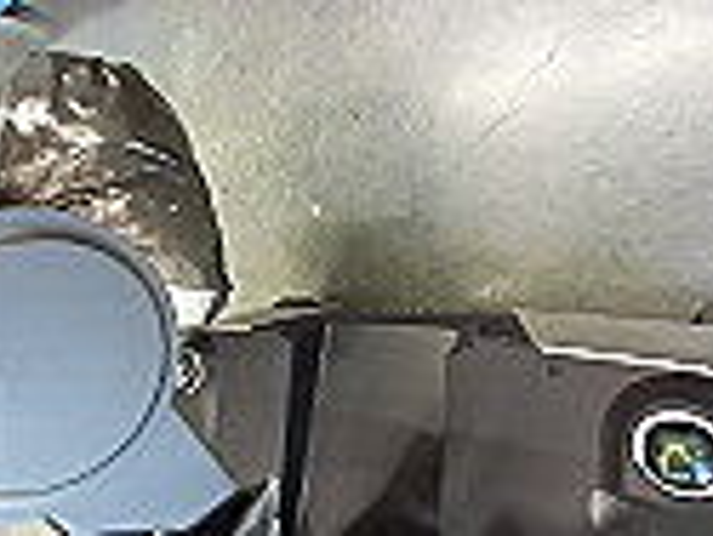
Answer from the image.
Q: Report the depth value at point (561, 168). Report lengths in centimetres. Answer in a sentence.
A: It's roughly 63.5 centimeters from the lens.
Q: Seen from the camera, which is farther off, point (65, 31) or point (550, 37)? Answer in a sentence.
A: Point (65, 31) is the more distant one.
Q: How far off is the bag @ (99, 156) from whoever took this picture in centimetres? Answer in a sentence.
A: It's about 47.3 centimeters away.
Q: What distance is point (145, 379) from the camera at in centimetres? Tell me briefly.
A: 26.7 centimeters or so.
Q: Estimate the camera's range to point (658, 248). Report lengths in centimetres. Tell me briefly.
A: 56.7 centimeters.
